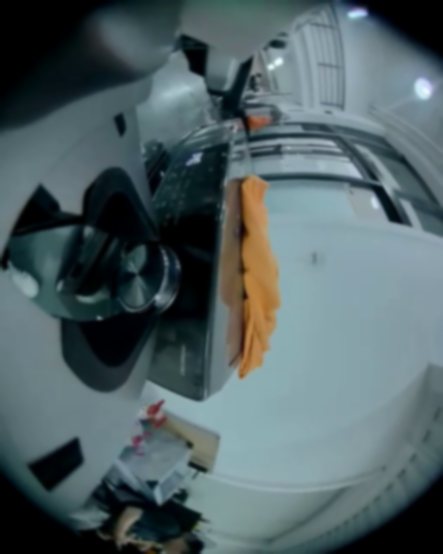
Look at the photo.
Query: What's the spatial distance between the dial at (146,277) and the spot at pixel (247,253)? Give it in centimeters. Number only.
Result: 13.9
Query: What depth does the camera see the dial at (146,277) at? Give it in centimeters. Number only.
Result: 9.5
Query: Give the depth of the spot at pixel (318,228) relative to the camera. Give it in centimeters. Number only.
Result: 80.7
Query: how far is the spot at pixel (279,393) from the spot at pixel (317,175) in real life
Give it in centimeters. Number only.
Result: 227.2
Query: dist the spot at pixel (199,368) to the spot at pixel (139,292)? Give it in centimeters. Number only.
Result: 7.8
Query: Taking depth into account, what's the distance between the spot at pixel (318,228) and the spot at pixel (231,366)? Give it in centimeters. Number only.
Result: 107.8
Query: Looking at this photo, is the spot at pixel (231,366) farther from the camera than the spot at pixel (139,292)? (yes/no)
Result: Yes.
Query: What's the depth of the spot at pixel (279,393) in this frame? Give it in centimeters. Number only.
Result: 59.0
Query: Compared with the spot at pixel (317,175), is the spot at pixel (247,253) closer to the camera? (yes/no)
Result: Yes.
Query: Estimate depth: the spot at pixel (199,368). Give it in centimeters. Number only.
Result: 9.4
